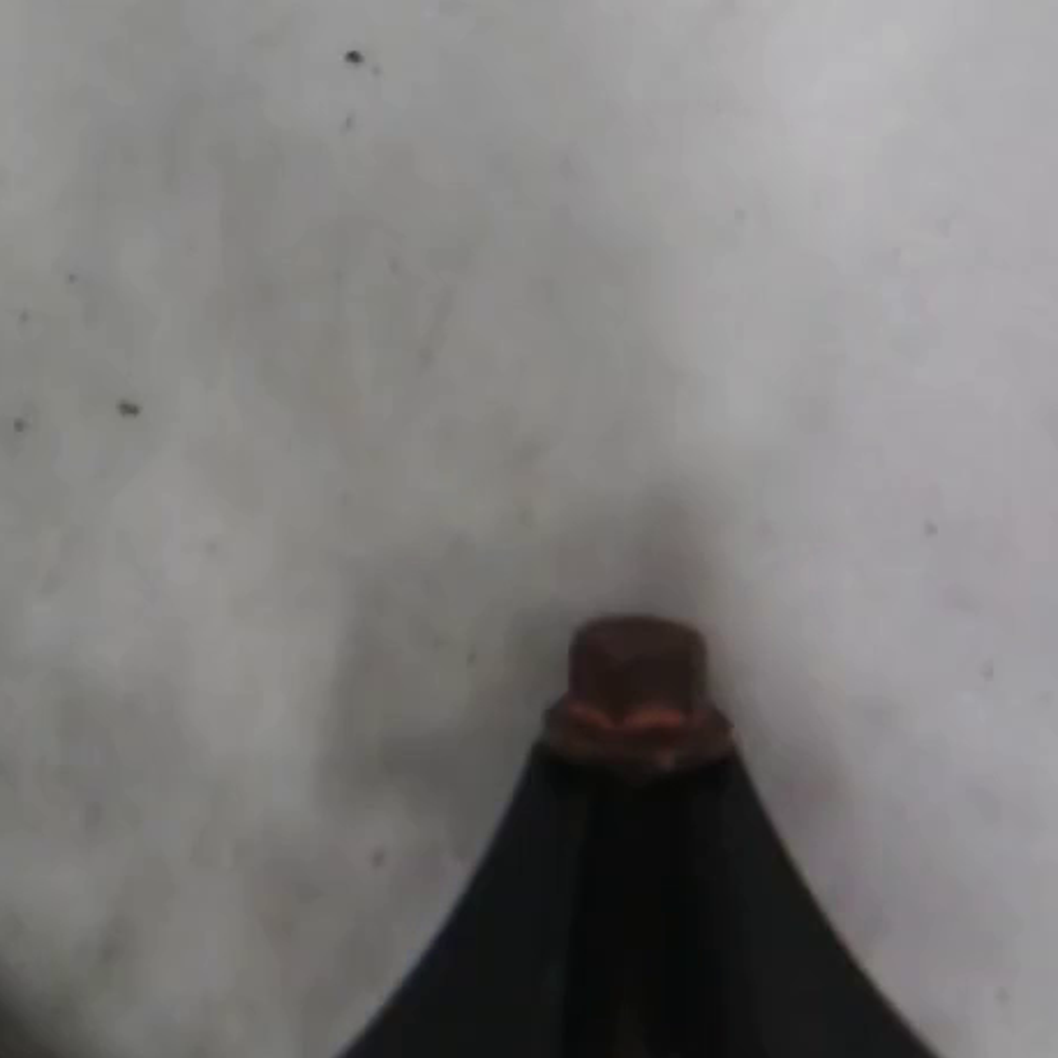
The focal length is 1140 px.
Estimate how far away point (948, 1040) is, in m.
0.118
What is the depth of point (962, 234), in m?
0.109
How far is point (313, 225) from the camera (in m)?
0.110
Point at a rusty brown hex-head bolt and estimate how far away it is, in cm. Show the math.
Pixel: (636, 714)
Opposite edges: (568, 675), (728, 721)
Apparent size = √((728 − 568)² + (721 − 675)²) = 166 px
Real size ≈ 1.5 cm
Depth = focal length × real size ÷ apparent size = 1140 × 1.5 ÷ 166 = 10.3 cm
